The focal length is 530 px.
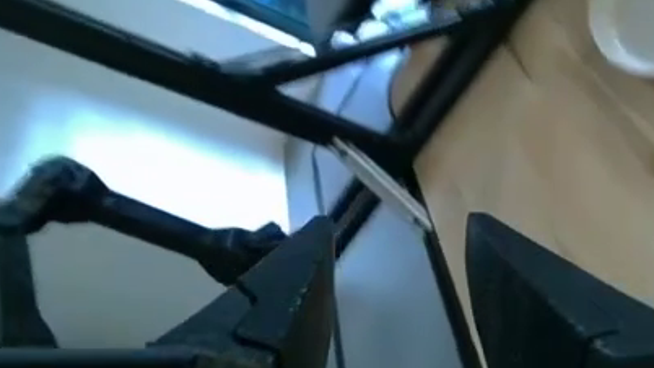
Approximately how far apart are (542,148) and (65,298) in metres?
3.095

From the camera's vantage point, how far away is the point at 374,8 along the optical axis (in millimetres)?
908

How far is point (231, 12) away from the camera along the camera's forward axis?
3.416m

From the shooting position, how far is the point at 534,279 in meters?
0.075

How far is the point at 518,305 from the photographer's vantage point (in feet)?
0.255

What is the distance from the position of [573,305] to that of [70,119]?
3.446m

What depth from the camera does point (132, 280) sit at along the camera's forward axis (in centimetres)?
301.0

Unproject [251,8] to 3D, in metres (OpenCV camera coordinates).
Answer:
(-0.499, -1.166, 3.459)

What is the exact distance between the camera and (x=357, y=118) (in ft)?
2.376

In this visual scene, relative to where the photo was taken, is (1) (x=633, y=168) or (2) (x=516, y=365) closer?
(2) (x=516, y=365)

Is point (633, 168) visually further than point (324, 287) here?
Yes

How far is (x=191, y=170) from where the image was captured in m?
3.373

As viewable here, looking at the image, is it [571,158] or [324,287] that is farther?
[571,158]

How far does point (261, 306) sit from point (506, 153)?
0.488m

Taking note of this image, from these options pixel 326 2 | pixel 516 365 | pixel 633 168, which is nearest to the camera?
pixel 516 365

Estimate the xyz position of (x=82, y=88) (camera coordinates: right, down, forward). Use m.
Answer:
(-1.492, -0.586, 3.243)

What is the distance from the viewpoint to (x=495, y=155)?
531mm

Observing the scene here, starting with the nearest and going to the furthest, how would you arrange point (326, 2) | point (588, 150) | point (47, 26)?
point (588, 150) < point (47, 26) < point (326, 2)

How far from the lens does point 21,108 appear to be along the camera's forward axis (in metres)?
3.016

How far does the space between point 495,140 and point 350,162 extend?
17.8 centimetres

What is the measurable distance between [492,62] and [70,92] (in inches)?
124.59

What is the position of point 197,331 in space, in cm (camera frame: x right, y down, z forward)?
(-1.5, 1.7, 6.3)

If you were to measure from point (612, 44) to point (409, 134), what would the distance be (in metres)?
0.282
